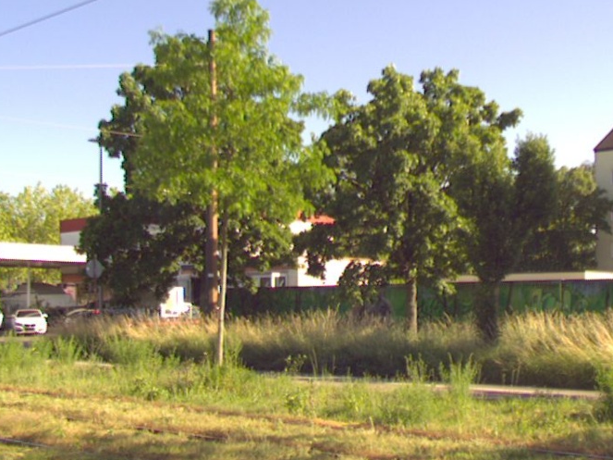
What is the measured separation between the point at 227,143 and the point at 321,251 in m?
15.6

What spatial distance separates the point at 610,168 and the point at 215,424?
64.0 m

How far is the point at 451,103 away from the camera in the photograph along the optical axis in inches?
1255

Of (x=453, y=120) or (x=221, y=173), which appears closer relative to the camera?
(x=221, y=173)

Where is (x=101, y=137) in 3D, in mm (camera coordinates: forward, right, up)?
(37325, -8170, 3578)

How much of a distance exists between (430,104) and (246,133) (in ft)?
64.5

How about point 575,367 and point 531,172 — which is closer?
point 575,367

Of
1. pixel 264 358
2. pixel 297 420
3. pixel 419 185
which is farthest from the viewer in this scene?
pixel 419 185

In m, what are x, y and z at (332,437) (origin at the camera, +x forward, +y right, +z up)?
(10.80, 0.32, -2.38)

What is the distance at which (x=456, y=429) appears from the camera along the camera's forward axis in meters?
11.0

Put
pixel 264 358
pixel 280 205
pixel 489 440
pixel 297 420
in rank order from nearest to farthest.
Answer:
pixel 489 440 → pixel 297 420 → pixel 280 205 → pixel 264 358

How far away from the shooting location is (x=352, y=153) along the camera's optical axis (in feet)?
95.6

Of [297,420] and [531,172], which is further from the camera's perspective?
[531,172]

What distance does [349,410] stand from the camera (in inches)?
506

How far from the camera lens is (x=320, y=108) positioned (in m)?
15.0

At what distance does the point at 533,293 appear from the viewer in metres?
31.7

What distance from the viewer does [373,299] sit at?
102 ft

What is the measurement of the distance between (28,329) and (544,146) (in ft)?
122

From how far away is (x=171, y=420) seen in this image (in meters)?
12.1

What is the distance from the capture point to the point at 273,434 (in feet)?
36.6

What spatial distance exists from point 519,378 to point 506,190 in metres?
4.22

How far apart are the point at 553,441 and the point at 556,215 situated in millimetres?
11959

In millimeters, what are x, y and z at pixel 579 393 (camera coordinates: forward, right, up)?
(17845, 5359, -3124)
